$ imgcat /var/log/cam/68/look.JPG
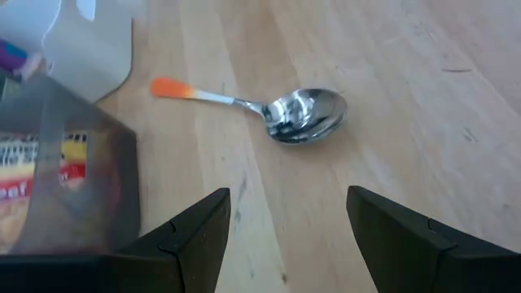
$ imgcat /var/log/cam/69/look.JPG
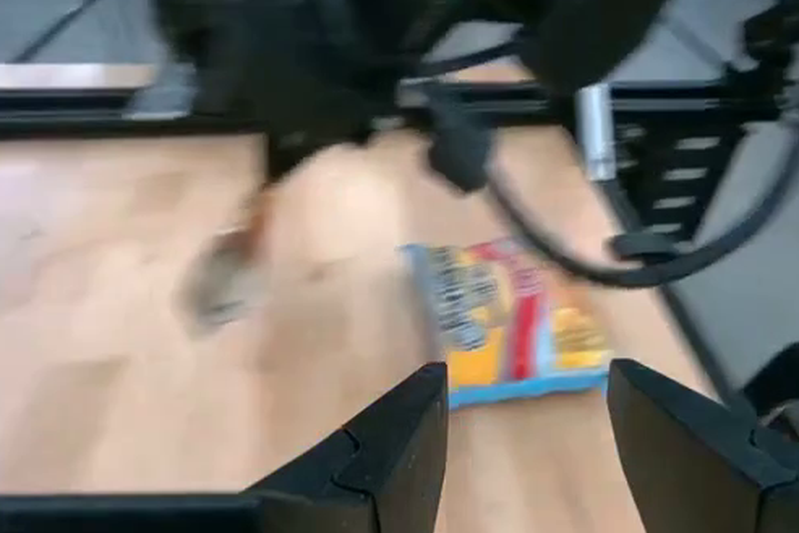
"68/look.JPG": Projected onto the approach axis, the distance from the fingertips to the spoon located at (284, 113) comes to 2.6 in.
